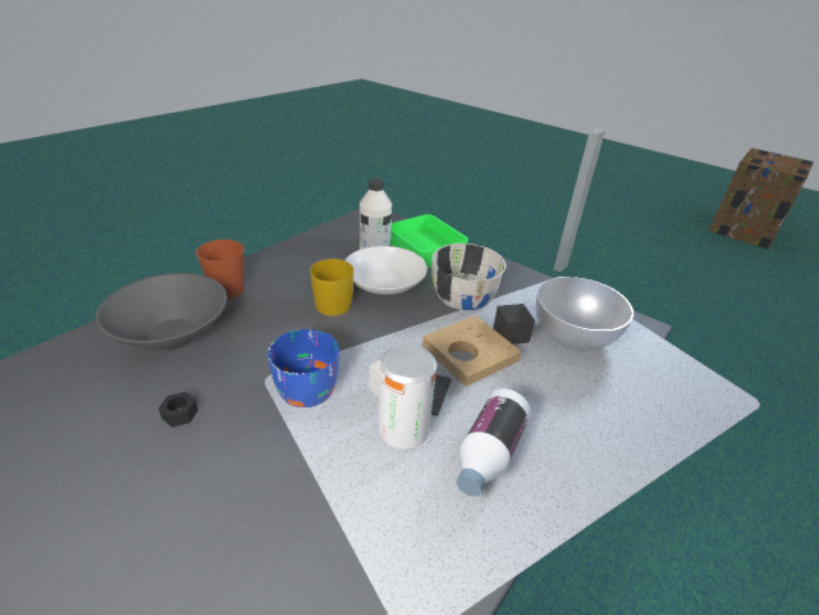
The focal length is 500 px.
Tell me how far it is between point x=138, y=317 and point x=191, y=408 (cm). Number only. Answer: 22.6
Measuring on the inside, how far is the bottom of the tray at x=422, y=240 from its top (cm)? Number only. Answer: 3.1
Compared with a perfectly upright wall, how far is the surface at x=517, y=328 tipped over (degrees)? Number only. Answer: 2
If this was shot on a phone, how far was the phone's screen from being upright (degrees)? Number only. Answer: 36
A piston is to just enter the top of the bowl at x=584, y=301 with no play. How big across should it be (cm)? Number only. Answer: 14.4
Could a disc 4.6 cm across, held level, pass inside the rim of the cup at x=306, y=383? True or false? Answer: true
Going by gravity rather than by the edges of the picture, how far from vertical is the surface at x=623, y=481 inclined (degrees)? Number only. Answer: 90
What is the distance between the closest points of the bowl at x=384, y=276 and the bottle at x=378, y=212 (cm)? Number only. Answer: 1.8
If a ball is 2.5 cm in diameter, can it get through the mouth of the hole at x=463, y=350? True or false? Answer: true
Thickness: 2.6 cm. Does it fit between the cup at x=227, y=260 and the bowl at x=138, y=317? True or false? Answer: false
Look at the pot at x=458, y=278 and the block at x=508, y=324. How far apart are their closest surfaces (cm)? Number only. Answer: 4.1
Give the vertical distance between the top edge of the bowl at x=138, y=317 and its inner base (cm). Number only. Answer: 5.5
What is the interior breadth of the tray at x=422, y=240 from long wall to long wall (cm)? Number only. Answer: 11.2
